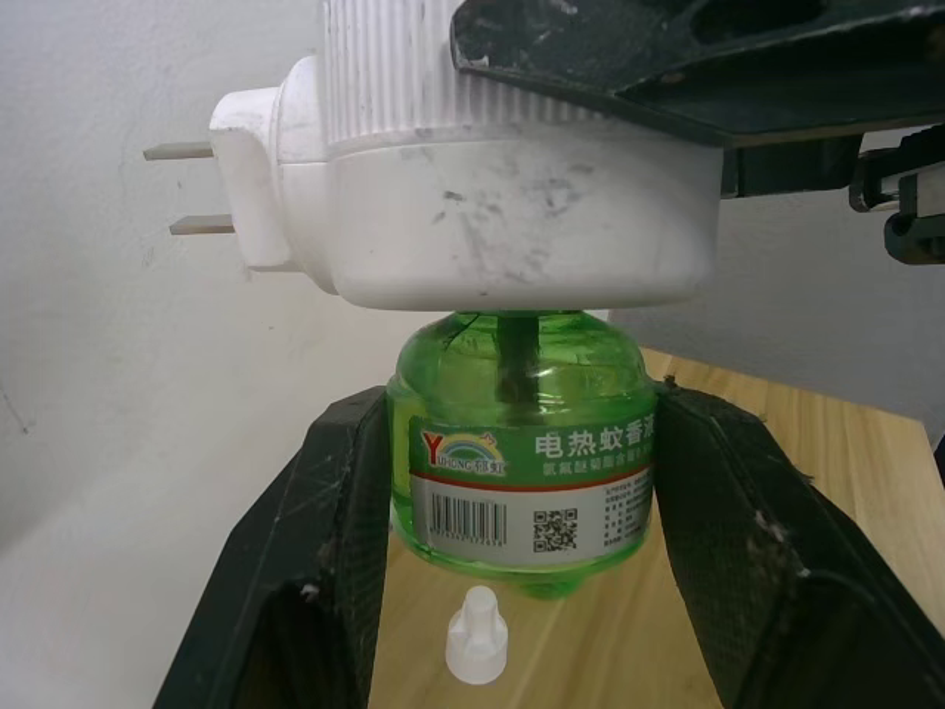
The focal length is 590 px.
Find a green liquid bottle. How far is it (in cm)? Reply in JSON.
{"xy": [520, 445], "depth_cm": 7.8}
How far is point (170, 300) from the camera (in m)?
0.24
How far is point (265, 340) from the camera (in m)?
0.29
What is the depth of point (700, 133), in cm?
6.7
